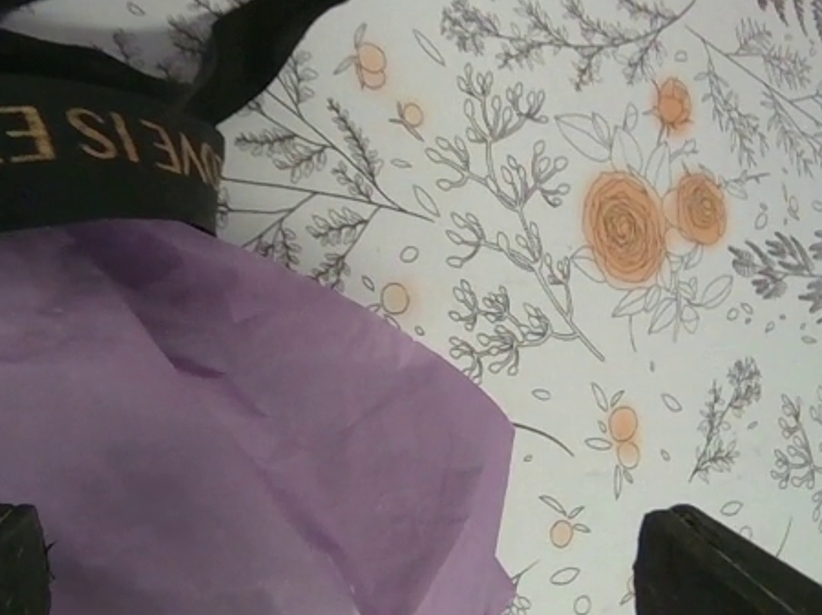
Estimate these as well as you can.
If the image were mistakenly rotated a full 360 degrees, which side of centre would the black ribbon located at [10, 156] land on, right or left?
Options: left | right
Answer:
left
In the camera image, with column numbers increasing rightward, does the black ribbon located at [10, 156] have a smaller or larger column number than the gripper?
Options: smaller | larger
Answer:
smaller
